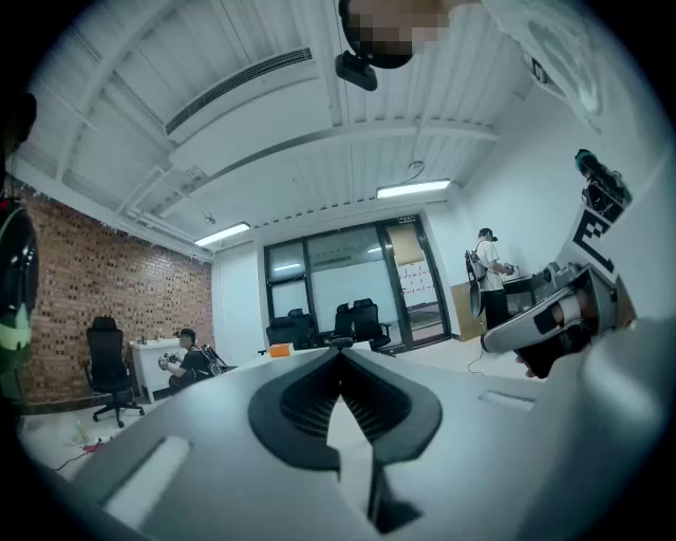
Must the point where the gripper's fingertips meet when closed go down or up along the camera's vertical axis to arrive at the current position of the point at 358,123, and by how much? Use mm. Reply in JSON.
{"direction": "up", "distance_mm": 1779}

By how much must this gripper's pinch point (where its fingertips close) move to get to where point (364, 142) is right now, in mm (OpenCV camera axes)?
(301, -1579, 1475)

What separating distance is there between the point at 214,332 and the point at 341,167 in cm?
410.4

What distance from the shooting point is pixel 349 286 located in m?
3.112

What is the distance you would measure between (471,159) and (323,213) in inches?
105.91

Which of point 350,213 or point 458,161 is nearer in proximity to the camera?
point 458,161

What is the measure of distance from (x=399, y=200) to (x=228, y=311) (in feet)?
13.719

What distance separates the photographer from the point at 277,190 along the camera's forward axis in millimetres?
2306

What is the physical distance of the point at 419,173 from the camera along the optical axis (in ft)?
6.781

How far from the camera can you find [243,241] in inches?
132.97

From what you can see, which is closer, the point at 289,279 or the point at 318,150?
the point at 318,150

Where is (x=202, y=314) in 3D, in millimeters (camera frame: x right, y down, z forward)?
(-2844, 923, 2658)

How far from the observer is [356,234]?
3357 mm

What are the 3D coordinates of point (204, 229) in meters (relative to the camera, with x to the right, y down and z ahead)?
(-2.795, -0.840, 2.684)

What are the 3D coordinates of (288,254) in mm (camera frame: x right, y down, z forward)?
(-1113, -357, 3444)

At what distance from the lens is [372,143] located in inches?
63.15

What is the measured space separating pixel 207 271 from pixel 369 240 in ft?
11.830

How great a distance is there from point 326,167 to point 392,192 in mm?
1116

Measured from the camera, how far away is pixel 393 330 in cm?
277.7

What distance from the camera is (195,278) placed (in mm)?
2621

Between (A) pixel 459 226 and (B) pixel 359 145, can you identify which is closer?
(B) pixel 359 145

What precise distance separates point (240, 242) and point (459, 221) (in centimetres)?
479.2

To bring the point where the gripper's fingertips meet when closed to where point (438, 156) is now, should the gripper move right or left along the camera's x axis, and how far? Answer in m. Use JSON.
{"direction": "right", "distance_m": 1.379}

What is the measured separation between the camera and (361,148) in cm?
168.1

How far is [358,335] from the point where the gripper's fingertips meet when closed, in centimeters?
268.1
